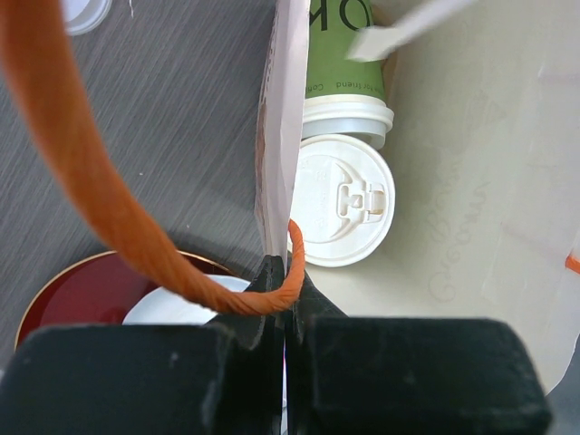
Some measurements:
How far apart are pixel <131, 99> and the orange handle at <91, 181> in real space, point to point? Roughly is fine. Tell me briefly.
33 cm or so.
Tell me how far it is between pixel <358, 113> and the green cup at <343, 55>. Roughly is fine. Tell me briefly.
Close to 4 cm.
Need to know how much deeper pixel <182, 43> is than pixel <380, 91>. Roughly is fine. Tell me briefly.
8 cm more distance.
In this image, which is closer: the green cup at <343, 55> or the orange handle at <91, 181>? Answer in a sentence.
The orange handle sits closer.
